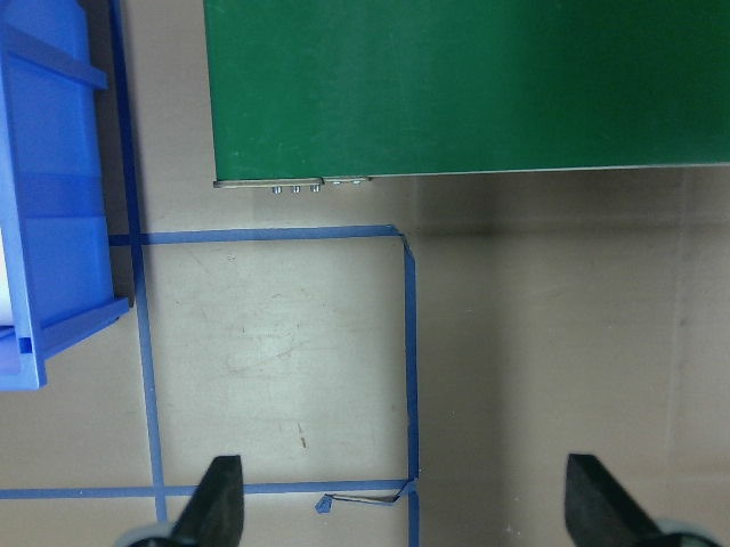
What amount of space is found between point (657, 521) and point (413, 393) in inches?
10.61

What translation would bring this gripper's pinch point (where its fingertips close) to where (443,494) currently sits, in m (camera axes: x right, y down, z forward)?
(0.059, 0.149, 0.340)

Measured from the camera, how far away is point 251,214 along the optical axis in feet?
1.505

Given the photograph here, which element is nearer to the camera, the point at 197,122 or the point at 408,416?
the point at 197,122

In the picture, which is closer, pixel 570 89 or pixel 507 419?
pixel 570 89

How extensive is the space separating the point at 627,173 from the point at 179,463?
480mm

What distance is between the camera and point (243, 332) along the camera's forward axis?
1.558 feet

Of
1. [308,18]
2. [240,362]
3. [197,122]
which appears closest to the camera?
[308,18]

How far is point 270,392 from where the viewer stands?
48.4cm

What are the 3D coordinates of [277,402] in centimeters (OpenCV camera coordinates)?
(-8.3, 11.7, 48.5)

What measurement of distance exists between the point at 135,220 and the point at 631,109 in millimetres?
405

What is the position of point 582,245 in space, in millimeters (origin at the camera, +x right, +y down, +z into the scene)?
(188, -26, 464)

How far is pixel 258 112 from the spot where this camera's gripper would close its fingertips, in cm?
29.2

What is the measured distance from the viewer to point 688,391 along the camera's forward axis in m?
0.485

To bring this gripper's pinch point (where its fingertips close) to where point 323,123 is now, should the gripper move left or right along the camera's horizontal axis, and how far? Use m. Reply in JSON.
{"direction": "left", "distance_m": 0.044}

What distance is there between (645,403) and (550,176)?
0.229 metres

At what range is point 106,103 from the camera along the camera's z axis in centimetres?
44.3

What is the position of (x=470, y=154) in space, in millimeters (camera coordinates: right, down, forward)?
(74, -87, 381)

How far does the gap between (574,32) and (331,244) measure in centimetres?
24.6

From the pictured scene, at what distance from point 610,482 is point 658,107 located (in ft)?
1.111

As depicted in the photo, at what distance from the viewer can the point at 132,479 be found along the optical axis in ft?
1.628

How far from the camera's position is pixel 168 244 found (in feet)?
1.518

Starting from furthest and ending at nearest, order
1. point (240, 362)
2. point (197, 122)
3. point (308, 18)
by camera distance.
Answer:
1. point (240, 362)
2. point (197, 122)
3. point (308, 18)

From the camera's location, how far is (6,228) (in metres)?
0.328

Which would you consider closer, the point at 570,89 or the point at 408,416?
the point at 570,89

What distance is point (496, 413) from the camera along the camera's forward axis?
1.599ft

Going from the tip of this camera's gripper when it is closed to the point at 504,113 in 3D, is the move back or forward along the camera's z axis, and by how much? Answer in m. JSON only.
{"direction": "forward", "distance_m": 0.217}
